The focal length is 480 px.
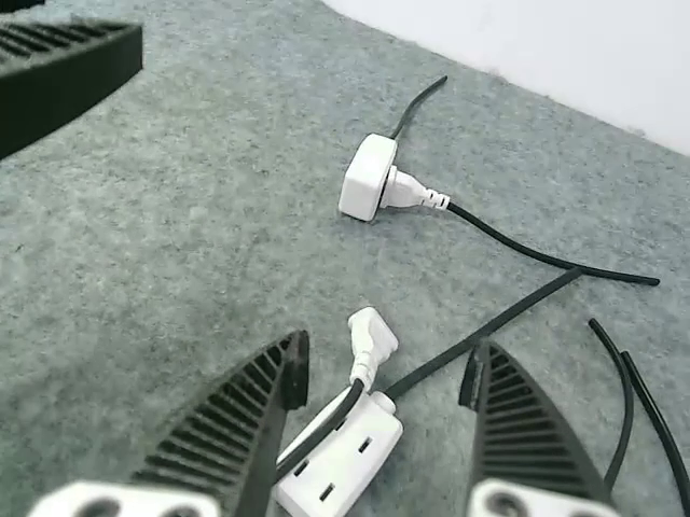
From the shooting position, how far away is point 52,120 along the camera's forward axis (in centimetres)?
9.3

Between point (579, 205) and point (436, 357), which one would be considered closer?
point (436, 357)

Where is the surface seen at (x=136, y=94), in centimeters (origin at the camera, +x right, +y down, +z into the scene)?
(-14.5, -11.0, 32.4)

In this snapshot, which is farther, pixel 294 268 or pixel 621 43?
pixel 621 43

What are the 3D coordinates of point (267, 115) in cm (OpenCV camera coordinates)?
(-5.9, -9.7, 32.7)

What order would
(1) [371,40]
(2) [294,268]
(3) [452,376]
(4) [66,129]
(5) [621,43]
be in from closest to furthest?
(3) [452,376] < (2) [294,268] < (4) [66,129] < (5) [621,43] < (1) [371,40]

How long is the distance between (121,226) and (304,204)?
9.7 cm

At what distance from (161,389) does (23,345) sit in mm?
63

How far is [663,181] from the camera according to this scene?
1.109ft

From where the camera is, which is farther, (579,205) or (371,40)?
(371,40)

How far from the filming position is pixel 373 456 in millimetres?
177

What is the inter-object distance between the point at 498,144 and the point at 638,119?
4.93 inches

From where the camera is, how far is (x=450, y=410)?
8.29 inches

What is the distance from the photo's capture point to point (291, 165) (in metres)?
0.299

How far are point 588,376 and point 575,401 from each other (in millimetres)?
17

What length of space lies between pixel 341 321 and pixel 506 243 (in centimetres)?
11.0

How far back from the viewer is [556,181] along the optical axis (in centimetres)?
32.3

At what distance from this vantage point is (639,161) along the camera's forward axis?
1.147 ft

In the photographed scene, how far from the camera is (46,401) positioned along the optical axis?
19.2 centimetres

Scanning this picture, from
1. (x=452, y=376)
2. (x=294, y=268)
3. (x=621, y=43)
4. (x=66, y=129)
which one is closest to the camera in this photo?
(x=452, y=376)

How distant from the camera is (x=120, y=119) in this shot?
30.6 cm

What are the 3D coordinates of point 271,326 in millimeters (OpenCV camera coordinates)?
(-39, 31, 225)

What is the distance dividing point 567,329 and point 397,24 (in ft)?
1.005
